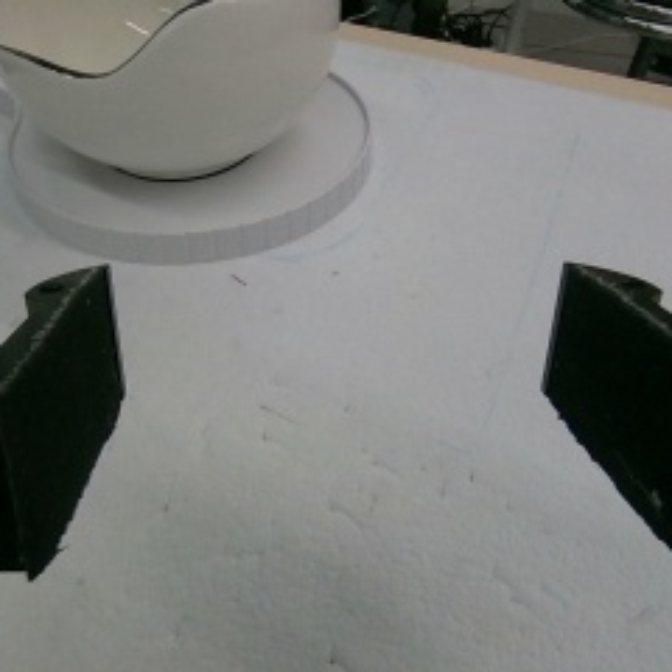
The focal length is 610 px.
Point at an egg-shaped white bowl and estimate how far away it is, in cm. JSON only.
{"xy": [169, 105], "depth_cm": 20.0}
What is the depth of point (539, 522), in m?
0.166
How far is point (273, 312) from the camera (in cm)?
22.0
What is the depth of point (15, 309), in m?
0.222
